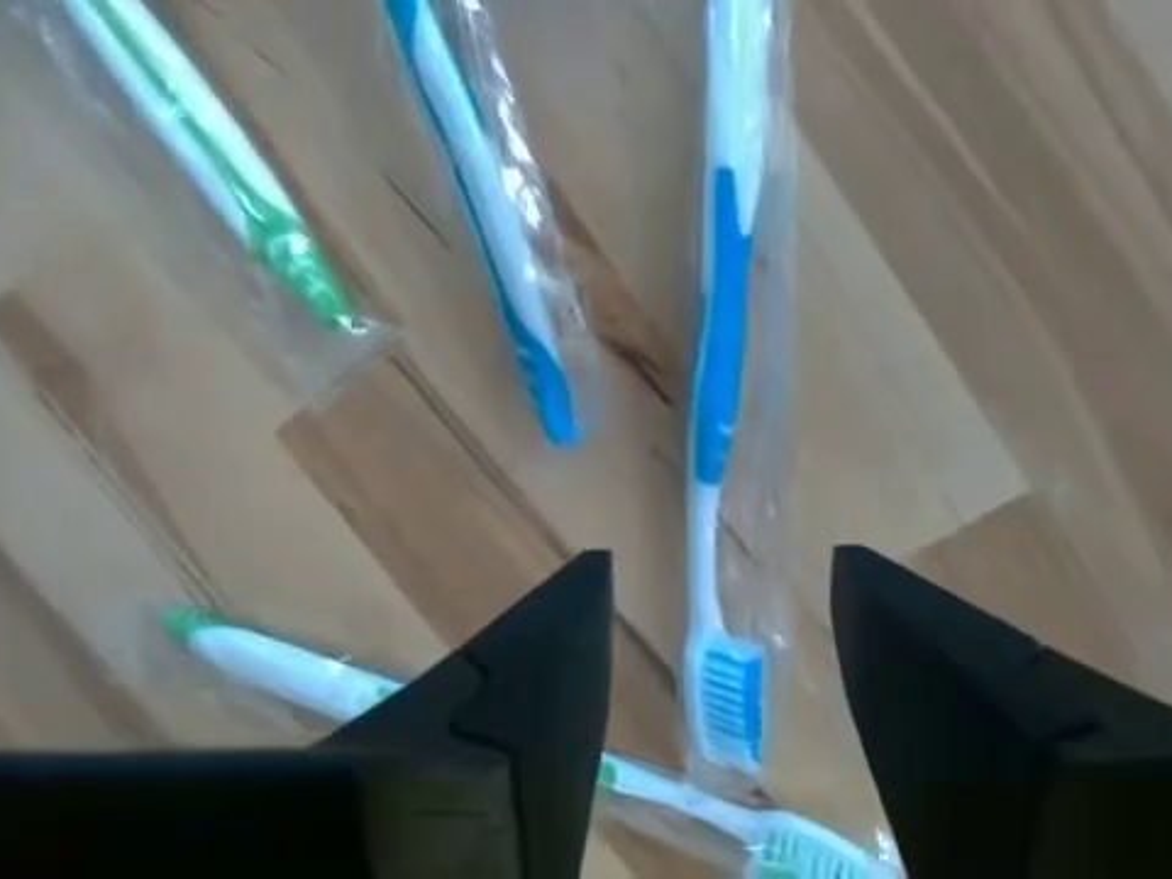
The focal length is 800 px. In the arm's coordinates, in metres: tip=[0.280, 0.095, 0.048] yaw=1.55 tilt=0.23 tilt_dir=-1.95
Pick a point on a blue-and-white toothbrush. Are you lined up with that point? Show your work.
Blue-and-white toothbrush: pixel (716, 440)
Spot straight below the gripper: (772, 456)
Gap right in the picture ≈ -0.011 m
Gap up in the picture ≈ 0.005 m
Picture right, in the arm's axes = (cos(yaw), sin(yaw)) = (cos(1.55), sin(1.55)) = (0.021, 1.000)
Picture up, in the arm's axes = (-sin(yaw), cos(yaw)) = (-1.000, 0.021)
Move = gap right * picture right + gap up * picture up = -0.011 * (0.021, 1.000) + 0.005 * (-1.000, 0.021) = (-0.005, -0.011) m
New position = tip + move = (0.280, 0.095) + (-0.005, -0.011) = (0.275, 0.084) m
Distance to move = sqrt((-0.005)^2 + (-0.011)^2) = 0.012 m
Lined up (within 0.02 m)? 0.012 < 0.02, so yes
